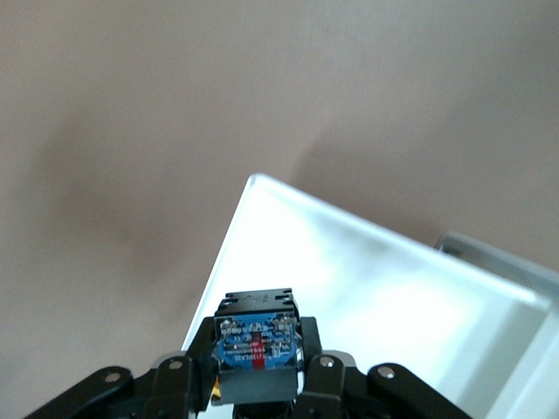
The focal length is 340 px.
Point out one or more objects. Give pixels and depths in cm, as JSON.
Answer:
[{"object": "white tray", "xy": [376, 288], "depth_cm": 29.7}, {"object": "button", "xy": [255, 345], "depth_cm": 13.4}]

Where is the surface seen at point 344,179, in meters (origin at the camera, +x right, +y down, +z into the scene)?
(0.061, -0.030, 0.326)

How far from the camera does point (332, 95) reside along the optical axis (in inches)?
12.45

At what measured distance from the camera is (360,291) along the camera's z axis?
298 millimetres

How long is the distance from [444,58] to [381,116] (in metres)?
0.075

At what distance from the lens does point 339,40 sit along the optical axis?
30.9 cm

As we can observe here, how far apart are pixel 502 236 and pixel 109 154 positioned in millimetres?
396

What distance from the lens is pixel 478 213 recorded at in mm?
325

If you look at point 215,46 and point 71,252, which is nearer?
point 215,46

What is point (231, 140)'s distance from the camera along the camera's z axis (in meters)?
0.327

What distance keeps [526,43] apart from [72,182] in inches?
17.77

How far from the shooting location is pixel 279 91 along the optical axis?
1.044 feet

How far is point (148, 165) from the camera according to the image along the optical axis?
336mm

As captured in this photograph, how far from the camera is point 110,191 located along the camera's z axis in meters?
0.342

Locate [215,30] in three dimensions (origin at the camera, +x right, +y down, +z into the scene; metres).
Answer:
(-0.062, -0.168, 0.314)

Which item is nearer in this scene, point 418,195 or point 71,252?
point 418,195

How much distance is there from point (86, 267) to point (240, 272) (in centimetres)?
17.4

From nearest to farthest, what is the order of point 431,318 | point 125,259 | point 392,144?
1. point 431,318
2. point 392,144
3. point 125,259
